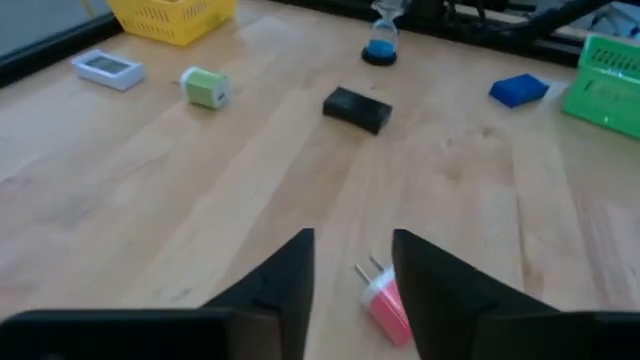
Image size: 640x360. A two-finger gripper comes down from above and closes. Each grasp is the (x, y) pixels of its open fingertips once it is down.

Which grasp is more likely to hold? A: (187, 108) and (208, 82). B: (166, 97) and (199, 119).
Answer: A

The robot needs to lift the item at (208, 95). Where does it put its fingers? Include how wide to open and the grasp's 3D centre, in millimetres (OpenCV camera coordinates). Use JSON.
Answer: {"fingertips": [[174, 87], [241, 103]], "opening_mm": 74, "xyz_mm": [-115, -88, 321]}

